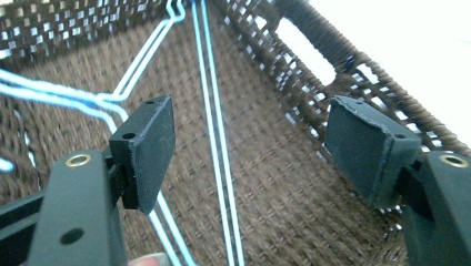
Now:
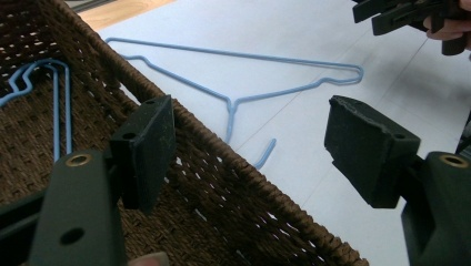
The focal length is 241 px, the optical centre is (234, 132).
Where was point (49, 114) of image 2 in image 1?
[192, 42]
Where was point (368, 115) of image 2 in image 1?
on the gripper
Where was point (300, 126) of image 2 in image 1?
hidden
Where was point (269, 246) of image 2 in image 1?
hidden
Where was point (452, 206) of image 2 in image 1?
on the gripper
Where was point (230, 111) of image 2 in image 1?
hidden
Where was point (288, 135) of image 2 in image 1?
hidden
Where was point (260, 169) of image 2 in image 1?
hidden
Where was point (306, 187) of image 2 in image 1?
hidden
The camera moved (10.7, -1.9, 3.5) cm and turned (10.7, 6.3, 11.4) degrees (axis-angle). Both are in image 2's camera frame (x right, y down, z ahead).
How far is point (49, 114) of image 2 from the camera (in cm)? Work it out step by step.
Match in image 1: (192, 42)
Lens distortion: small
Without the rotation = (192, 42) rotated by (-10.7, -6.3, -11.4) degrees = (154, 101)
Shift in x = 154 - 49 = 105 px
Pixels from centre = 154 - 234 = -80 px
Depth = (focal length * move right - pixels from centre * move ahead) / shift = (241 * 10.7 - (-80) * 3.5) / 105 = (2578.7 - (-280)) / 105 = 2858.7 / 105 = 27.2 cm
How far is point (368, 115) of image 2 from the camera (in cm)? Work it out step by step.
Match in image 1: it moves with the camera, so can't triangulate
Depth by eye ≈ 9.0 cm
